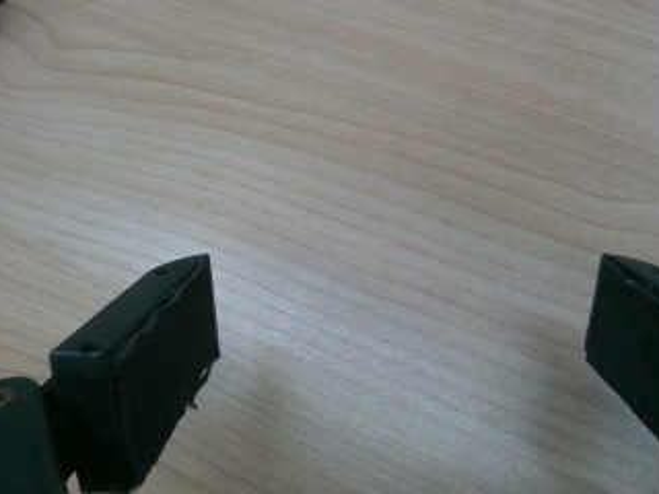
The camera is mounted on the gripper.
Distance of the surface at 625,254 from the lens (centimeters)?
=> around 12 centimeters
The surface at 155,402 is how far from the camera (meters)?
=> around 0.07 meters
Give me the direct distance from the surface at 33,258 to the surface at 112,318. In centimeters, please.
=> around 9 centimeters
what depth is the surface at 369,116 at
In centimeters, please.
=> around 15 centimeters
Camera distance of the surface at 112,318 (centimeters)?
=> around 7 centimeters
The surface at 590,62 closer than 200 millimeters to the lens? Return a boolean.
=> true
